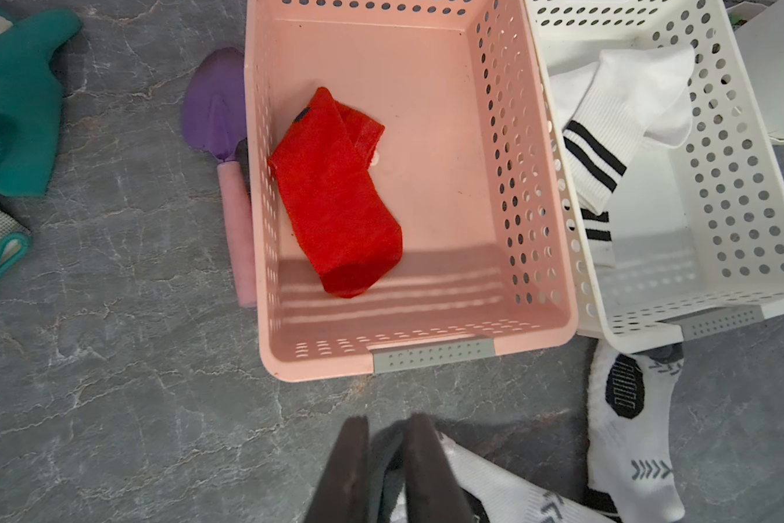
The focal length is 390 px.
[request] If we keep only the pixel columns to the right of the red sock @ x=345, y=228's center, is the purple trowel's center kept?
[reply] no
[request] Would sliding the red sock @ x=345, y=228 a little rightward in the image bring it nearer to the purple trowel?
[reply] no
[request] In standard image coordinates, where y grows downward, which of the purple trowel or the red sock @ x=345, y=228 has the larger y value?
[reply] the red sock
